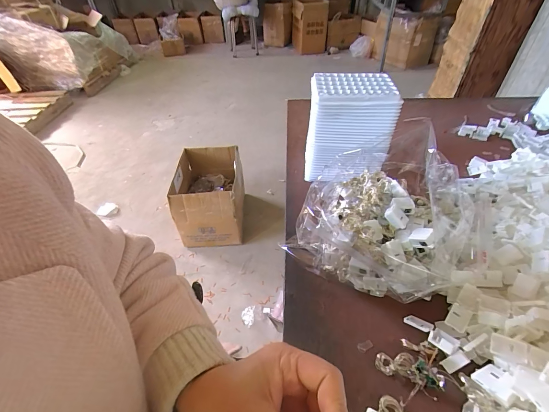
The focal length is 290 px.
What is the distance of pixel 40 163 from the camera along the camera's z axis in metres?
0.205

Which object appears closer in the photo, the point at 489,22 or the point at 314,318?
the point at 314,318

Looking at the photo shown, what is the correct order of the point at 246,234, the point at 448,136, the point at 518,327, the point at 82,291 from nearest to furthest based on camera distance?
the point at 82,291
the point at 518,327
the point at 448,136
the point at 246,234

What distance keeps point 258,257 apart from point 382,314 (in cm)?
96.3

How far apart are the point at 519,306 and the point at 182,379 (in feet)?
1.099

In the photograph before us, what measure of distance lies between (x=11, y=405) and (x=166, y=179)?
1695 mm

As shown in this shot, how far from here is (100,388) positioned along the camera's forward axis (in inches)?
7.40

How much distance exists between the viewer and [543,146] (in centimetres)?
57.4

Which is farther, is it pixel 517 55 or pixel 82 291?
pixel 517 55

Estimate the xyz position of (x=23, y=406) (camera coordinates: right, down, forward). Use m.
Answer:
(-0.131, 0.105, 0.149)

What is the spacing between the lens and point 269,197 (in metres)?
1.568

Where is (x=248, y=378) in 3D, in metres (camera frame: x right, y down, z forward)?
(-0.018, 0.121, 0.200)

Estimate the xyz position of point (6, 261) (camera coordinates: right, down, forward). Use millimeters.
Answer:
(-168, 35, 179)

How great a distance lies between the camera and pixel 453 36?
118.7 centimetres

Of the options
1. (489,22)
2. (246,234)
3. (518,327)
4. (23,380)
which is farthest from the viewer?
(246,234)

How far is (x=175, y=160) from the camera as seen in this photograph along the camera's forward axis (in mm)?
1872

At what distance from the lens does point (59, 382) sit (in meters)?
0.169

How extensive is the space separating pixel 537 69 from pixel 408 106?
2.317 feet

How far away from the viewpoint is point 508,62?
1152 millimetres

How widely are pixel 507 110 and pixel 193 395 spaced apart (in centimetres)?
86.5

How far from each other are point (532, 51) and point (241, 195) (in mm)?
1235

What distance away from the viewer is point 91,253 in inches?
8.39

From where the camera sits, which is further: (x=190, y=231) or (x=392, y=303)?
(x=190, y=231)
